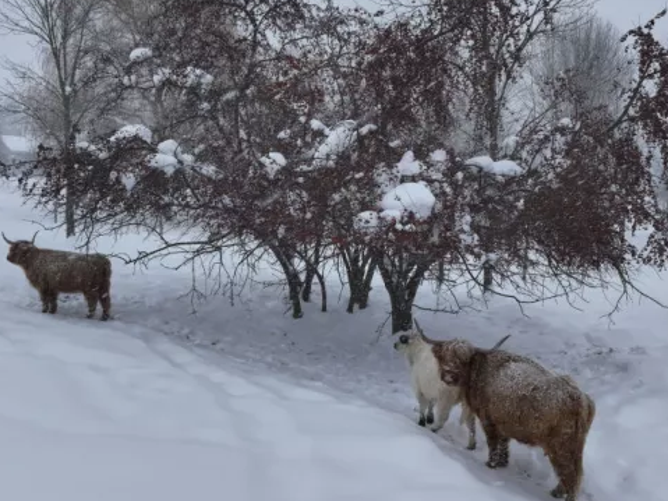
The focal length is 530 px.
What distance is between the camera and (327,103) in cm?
815

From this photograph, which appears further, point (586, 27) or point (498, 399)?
point (586, 27)

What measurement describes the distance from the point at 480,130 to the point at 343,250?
3.14 m

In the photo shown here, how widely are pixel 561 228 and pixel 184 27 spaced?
5.97 metres

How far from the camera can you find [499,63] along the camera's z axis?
24.4ft

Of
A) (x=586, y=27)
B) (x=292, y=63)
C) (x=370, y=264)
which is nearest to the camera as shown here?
(x=292, y=63)

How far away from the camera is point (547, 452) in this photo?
3.89 m

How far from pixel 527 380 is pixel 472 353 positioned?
0.69m

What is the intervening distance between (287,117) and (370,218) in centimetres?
346

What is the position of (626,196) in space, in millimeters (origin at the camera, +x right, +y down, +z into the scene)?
(3481, -641, 6177)

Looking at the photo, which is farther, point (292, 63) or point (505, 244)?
point (292, 63)

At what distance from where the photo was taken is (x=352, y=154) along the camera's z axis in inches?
242

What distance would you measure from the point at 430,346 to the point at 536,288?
6188 millimetres

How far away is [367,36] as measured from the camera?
7878 mm

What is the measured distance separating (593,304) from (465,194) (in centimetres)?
518

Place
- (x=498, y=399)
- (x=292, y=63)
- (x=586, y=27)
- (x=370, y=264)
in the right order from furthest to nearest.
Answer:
(x=586, y=27)
(x=370, y=264)
(x=292, y=63)
(x=498, y=399)

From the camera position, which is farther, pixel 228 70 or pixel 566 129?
pixel 228 70

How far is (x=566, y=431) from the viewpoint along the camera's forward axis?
12.3 feet

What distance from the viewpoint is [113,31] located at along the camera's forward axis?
19270mm

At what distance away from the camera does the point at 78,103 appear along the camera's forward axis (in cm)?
1774

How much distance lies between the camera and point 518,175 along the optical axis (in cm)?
610

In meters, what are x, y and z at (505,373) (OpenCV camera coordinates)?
(1.43, 1.02, 4.26)

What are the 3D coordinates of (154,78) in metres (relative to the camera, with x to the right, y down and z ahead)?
(-2.51, -2.38, 7.92)
